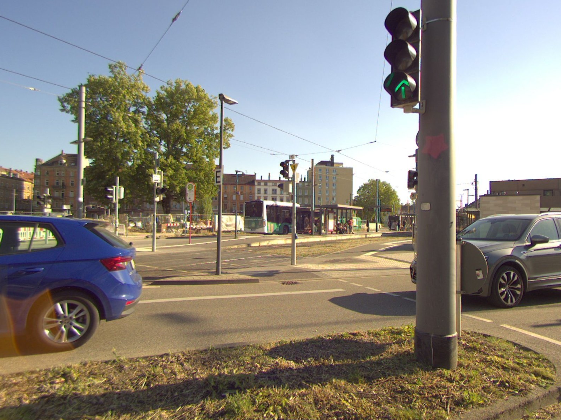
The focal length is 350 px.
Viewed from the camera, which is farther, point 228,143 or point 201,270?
point 228,143

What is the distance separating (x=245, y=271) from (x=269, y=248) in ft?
27.2

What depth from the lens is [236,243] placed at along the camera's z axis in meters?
20.1

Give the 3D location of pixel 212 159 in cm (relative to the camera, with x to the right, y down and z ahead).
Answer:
(-1102, -781, 5605)

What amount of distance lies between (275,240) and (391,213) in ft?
155

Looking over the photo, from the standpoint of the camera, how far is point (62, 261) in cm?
377

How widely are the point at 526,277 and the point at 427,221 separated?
441 centimetres

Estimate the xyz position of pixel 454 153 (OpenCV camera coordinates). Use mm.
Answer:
(1606, -505, 3159)

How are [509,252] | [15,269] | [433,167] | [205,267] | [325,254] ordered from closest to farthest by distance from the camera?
1. [433,167]
2. [15,269]
3. [509,252]
4. [205,267]
5. [325,254]

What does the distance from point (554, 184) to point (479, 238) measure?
52532 mm

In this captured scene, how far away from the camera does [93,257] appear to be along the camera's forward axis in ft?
12.7

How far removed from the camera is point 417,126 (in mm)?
3212

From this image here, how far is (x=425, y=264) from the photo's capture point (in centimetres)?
314

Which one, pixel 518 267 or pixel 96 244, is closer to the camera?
pixel 96 244

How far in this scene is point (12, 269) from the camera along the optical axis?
3603 mm

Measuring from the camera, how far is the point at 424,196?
3177 mm

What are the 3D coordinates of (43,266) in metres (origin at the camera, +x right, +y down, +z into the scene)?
(-2.49, 0.57, 3.66)

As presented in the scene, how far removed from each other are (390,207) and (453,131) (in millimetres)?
45565

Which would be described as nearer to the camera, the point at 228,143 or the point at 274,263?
the point at 274,263

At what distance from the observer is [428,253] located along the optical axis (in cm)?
313

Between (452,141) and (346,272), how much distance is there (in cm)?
723

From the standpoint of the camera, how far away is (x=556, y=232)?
261 inches

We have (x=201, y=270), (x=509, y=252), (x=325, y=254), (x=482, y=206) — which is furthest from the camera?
(x=482, y=206)
